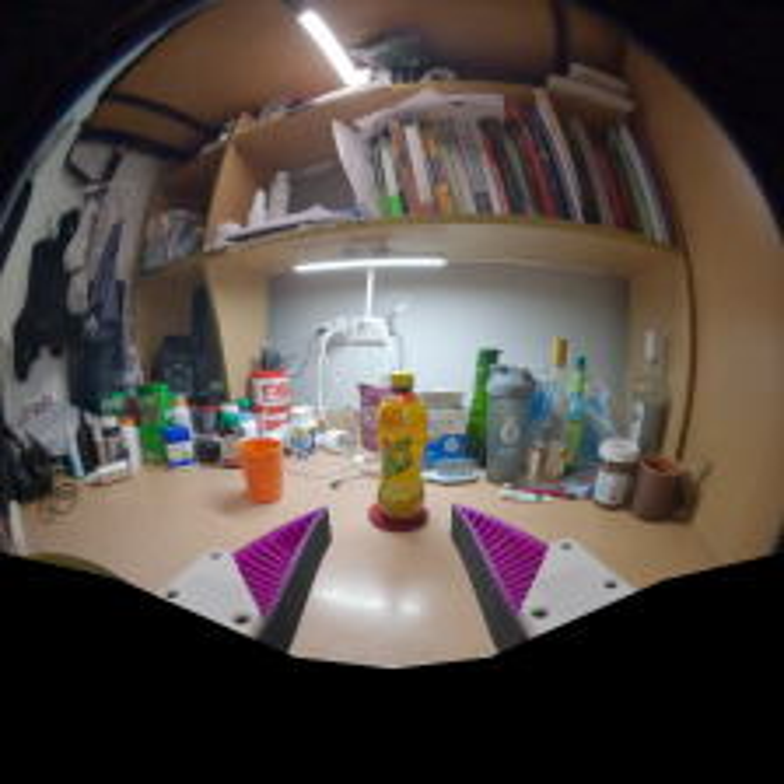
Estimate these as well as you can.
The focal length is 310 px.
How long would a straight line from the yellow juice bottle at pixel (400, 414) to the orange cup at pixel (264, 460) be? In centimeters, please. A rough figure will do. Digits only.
23
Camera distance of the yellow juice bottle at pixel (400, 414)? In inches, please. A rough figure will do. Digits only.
15
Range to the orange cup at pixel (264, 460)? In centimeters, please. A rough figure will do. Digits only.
43
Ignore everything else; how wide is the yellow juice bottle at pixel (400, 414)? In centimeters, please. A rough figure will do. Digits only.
6
